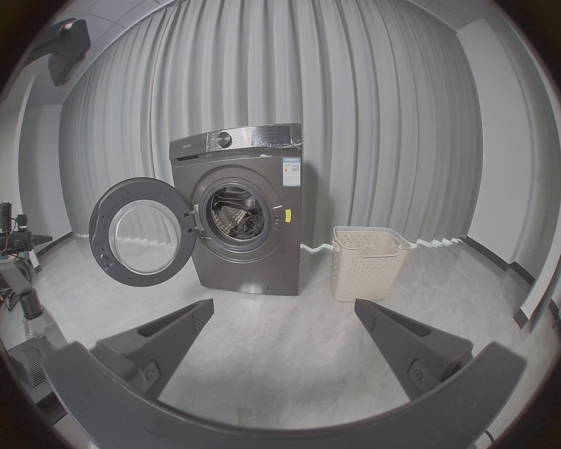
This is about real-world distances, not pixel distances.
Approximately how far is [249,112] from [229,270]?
108.0 cm

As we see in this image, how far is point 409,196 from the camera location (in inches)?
41.25

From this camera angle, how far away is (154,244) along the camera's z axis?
1.363 m

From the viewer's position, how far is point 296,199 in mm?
597

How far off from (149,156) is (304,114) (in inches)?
52.61

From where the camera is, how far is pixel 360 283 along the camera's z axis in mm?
678

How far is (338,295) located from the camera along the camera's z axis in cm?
73.5

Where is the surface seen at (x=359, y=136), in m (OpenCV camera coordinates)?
(0.581, -0.649, 0.948)

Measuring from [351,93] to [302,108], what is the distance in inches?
14.73

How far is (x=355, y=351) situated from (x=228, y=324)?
23.17 inches

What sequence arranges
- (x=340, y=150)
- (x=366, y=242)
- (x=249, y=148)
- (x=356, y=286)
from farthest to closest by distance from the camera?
1. (x=340, y=150)
2. (x=366, y=242)
3. (x=356, y=286)
4. (x=249, y=148)

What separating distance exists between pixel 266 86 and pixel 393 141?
3.360 ft

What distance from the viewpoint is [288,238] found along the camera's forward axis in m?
0.664

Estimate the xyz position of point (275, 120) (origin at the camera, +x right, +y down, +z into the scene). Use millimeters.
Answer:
(-36, -738, 953)

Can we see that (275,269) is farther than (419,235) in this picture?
No

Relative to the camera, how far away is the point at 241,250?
0.718 m

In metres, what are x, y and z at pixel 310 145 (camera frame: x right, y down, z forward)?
(0.210, -0.561, 1.001)

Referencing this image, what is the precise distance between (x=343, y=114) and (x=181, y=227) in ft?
4.034

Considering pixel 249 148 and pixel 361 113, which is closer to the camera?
pixel 249 148

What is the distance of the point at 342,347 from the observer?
0.509 m

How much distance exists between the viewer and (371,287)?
2.228 ft

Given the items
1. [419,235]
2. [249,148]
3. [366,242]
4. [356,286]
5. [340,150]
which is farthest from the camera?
[419,235]

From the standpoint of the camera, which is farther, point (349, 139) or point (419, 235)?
point (419, 235)
